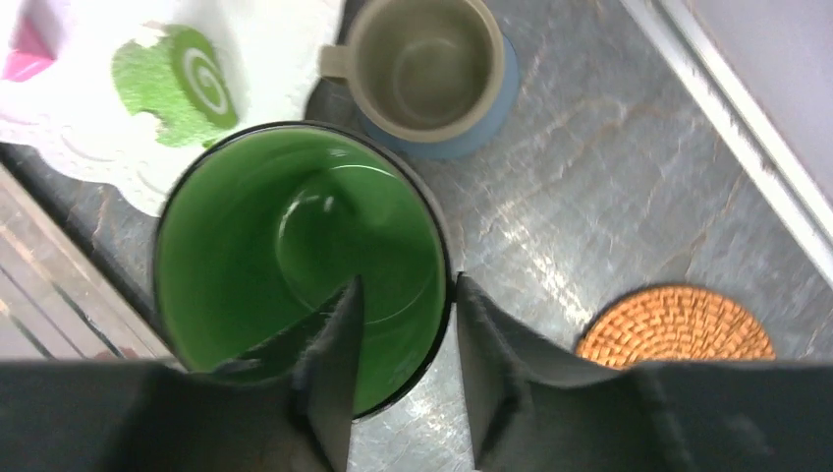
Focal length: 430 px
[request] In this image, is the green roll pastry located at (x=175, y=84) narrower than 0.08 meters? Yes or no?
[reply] yes
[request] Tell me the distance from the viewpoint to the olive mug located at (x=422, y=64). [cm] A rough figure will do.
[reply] 22
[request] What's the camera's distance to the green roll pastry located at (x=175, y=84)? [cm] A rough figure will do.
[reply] 20
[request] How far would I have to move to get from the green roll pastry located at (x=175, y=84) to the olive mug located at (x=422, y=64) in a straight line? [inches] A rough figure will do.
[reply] 5
